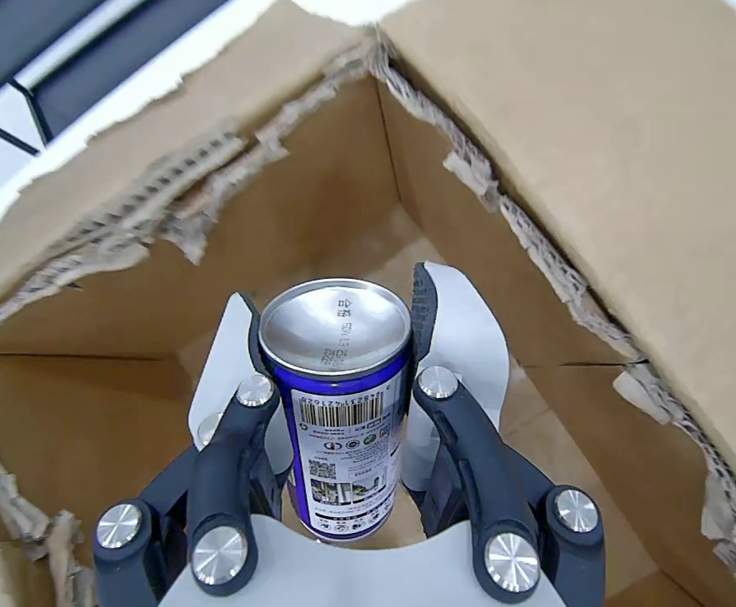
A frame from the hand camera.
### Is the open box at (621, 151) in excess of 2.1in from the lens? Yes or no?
Yes

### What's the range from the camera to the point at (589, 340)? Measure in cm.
13.5cm

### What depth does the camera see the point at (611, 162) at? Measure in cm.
12.1cm

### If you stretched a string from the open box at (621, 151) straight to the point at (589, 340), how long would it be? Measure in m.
0.063m

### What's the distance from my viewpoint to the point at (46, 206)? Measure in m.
0.185m

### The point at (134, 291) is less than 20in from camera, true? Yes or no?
Yes

